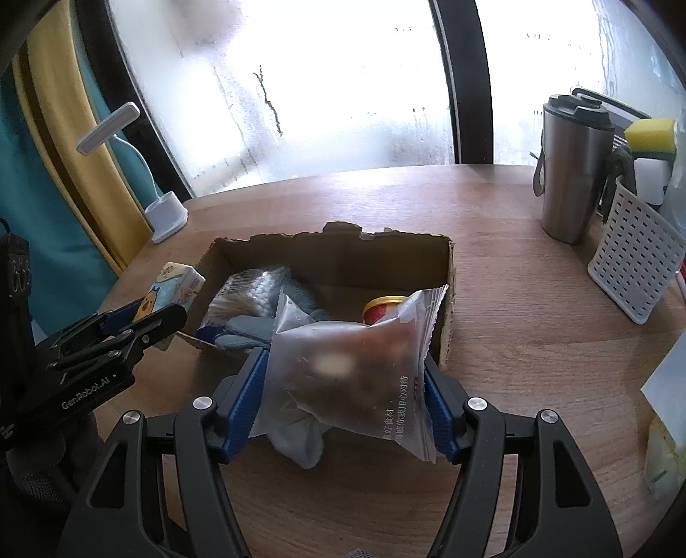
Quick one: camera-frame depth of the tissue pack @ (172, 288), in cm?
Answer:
16.1 centimeters.
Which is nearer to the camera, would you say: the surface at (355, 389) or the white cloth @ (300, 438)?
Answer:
The surface at (355, 389).
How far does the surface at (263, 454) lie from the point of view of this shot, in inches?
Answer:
7.2 inches.
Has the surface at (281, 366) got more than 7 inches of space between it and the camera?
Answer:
No.
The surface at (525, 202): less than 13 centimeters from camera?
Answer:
No.
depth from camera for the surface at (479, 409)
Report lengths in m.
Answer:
0.069 meters.
